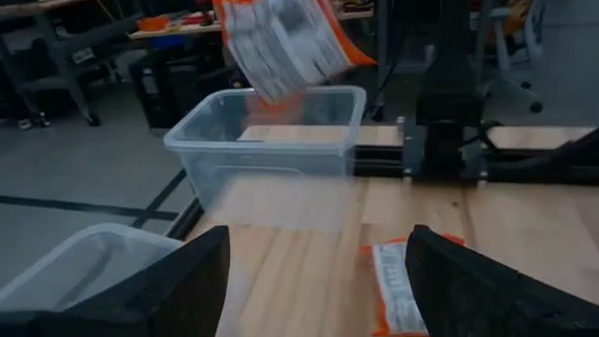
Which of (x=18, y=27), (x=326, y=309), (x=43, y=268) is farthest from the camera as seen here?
(x=18, y=27)

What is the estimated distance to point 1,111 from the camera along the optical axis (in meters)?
3.367

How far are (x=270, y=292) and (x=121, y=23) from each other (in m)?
3.977

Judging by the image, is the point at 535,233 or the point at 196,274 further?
the point at 535,233

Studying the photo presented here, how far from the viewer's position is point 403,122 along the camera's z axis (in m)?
0.721

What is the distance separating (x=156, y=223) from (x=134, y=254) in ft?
5.844

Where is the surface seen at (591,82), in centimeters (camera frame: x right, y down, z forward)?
(218.4, -64.1, 281.5)

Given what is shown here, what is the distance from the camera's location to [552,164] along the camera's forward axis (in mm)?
543

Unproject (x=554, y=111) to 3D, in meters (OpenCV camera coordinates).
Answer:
(1.701, -0.383, 2.505)

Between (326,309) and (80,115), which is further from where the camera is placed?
(80,115)

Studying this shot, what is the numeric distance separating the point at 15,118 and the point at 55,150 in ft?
2.827

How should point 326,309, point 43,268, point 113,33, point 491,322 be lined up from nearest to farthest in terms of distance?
1. point 491,322
2. point 43,268
3. point 326,309
4. point 113,33

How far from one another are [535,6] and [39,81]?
394.2cm

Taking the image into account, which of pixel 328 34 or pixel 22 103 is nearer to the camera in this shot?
pixel 328 34

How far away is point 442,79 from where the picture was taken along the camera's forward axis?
522mm

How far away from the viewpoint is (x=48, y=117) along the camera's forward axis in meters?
3.450

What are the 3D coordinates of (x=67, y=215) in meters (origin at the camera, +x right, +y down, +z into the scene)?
(-1.376, 0.281, 2.130)

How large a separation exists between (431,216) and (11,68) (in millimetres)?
3851

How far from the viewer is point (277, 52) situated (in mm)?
330

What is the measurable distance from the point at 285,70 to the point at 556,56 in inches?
153.82

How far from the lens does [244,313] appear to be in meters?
0.413

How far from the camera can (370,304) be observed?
0.407m

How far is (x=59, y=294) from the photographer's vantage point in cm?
31.1
